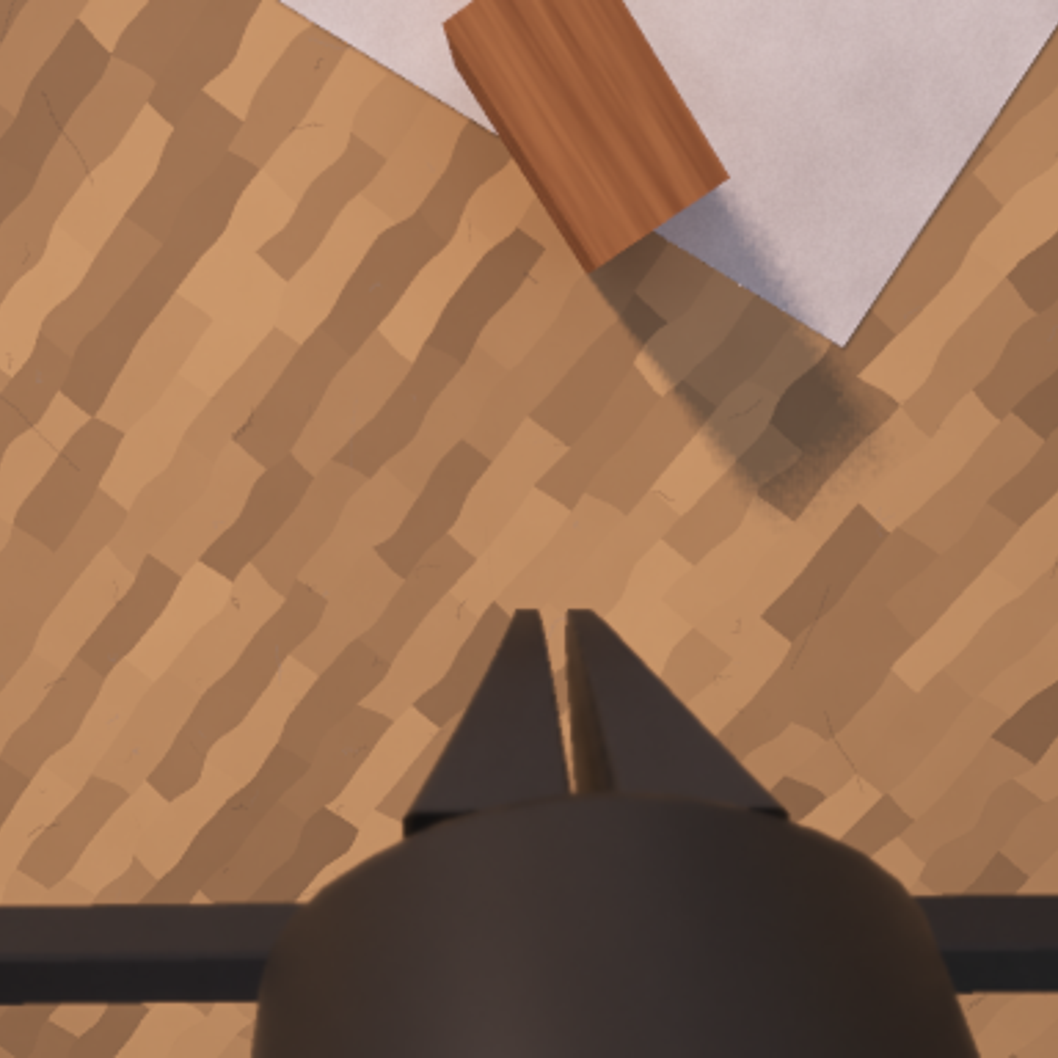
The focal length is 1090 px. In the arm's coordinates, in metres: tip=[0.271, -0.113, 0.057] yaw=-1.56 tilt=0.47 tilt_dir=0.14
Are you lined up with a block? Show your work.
Block: at (585, 117)
Spot straight below the gripper: (541, 497)
Error right in the picture ≈ 0.007 m
Error up in the picture ≈ 0.074 m
Picture right, in the arm's axes = (cos(yaw), sin(yaw)) = (cos(-1.56), sin(-1.56)) = (0.011, -1.000)
Picture up, in the arm's axes = (-sin(yaw), cos(yaw)) = (1.000, 0.011)
Move = error right * picture right + error up * picture up = 0.007 * (0.011, -1.000) + 0.074 * (1.000, 0.011) = (0.074, -0.006) m
New position = tip + move = (0.271, -0.113) + (0.074, -0.006) = (0.345, -0.119) m
Distance to move = sqrt(0.074^2 + (-0.006)^2) = 0.074 m
Lined up (within 0.02 m)? 0.074 >= 0.02, so no
